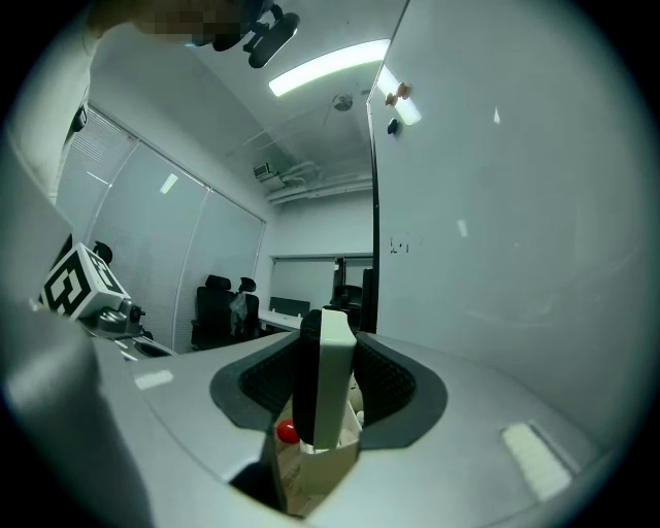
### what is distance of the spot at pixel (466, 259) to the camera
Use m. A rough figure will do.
Roughly 0.1 meters.

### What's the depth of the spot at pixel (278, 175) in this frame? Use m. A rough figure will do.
2.6 meters from the camera.

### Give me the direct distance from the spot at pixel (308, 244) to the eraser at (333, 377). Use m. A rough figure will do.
Approximately 2.6 meters.

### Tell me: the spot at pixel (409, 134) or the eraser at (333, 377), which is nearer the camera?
The eraser at (333, 377) sits closer.

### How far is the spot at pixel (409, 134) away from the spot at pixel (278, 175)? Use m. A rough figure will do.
Just about 3.0 meters.

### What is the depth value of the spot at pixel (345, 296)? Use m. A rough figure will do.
Its depth is about 1.3 meters.

